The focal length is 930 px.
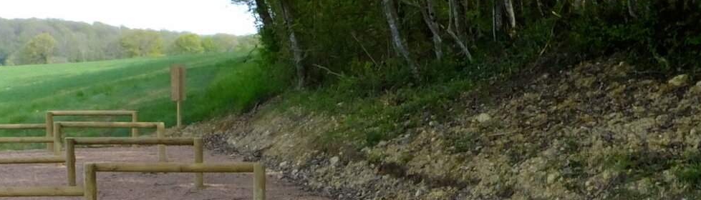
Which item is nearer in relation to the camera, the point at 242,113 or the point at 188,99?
the point at 242,113

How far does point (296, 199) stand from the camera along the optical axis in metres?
9.67

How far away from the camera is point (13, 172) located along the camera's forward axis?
12041 mm

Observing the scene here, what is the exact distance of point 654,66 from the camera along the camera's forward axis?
359 inches

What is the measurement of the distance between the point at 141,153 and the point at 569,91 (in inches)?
294

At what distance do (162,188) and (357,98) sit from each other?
14.2ft

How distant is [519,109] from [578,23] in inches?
51.9

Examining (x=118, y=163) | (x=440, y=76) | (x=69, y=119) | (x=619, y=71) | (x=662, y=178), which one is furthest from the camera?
(x=69, y=119)

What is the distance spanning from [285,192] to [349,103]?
366 centimetres

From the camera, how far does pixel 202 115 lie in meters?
19.7

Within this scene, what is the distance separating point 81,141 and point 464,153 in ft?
13.4

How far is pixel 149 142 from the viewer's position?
9.88 m

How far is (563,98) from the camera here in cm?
949

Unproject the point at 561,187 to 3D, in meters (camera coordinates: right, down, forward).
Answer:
(1.57, 0.65, 7.15)

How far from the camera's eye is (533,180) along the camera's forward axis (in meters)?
7.53

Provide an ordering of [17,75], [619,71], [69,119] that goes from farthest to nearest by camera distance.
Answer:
[17,75]
[69,119]
[619,71]

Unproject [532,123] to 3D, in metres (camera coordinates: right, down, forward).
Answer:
(1.72, 0.22, 9.08)

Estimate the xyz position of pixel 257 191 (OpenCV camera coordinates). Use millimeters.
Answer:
(-774, 765, 7659)

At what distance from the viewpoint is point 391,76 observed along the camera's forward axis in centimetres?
1361

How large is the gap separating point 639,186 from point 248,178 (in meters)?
5.77

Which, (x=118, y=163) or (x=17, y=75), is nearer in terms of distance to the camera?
(x=118, y=163)

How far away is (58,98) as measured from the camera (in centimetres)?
2717

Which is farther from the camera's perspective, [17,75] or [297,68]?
[17,75]
